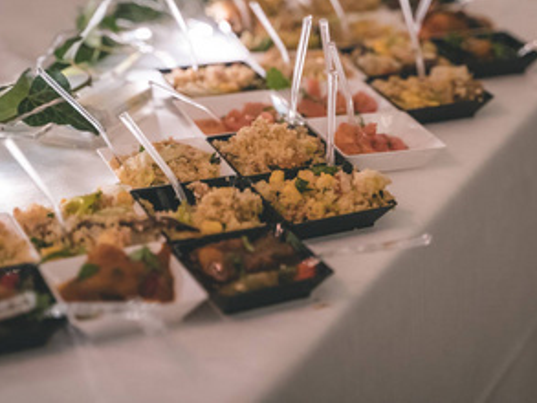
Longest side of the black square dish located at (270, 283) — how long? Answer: 0.091 m
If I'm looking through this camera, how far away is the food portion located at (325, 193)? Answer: 1.003 m
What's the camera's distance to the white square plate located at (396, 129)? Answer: 1.137 m
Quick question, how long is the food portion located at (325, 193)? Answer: 0.083 m
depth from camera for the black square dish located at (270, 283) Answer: 0.909 m
